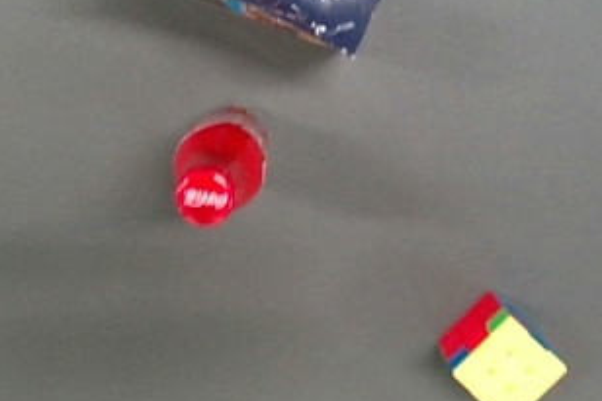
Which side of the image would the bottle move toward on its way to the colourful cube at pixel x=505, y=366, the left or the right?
Right

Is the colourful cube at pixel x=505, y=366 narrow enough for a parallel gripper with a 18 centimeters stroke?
Yes

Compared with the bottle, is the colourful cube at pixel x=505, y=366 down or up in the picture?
Down

